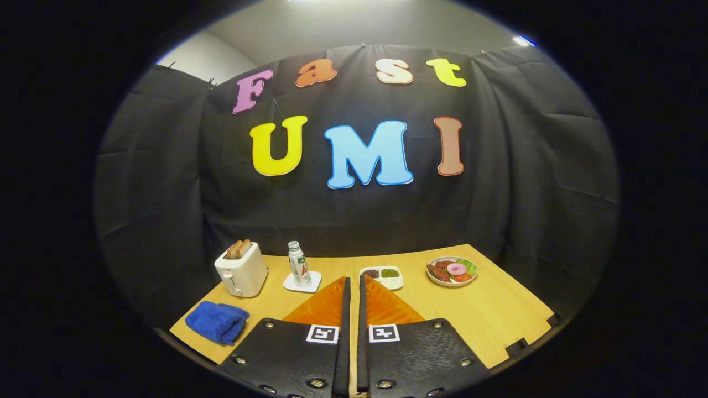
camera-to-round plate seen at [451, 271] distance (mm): 571
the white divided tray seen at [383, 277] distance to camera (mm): 616
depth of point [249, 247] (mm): 556
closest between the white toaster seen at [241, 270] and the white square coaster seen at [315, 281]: white toaster
